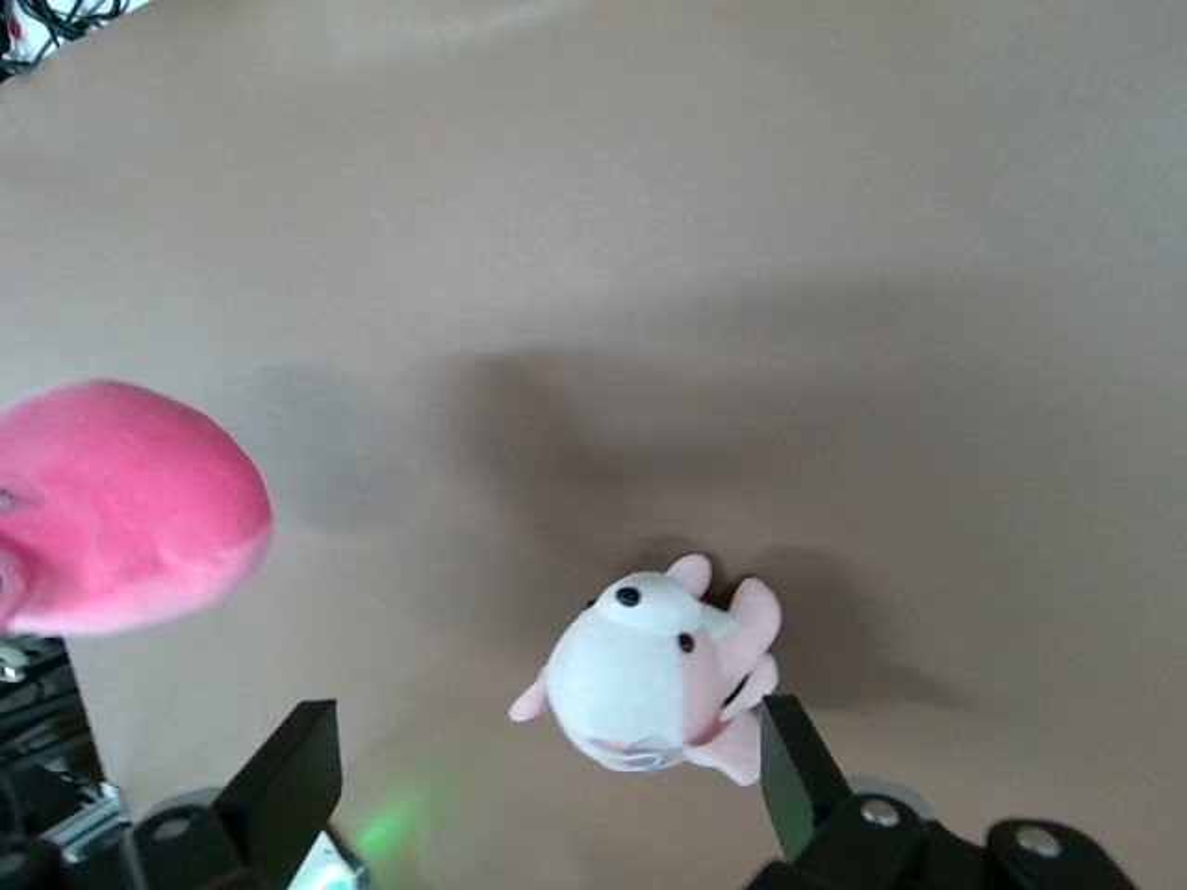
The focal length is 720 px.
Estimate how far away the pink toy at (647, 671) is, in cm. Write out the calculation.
True span ≈ 11.2 cm
Edge pixels: (629, 770), (666, 571)
Span in pixels = sqrt((666 - 629)^2 + (770 - 571)^2) = 202 px
Distance = focal length * true span / span in pixels = 720 * 11.2 / 202 = 39.9 cm
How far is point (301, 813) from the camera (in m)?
0.130
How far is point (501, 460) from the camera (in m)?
0.605
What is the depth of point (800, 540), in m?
0.483
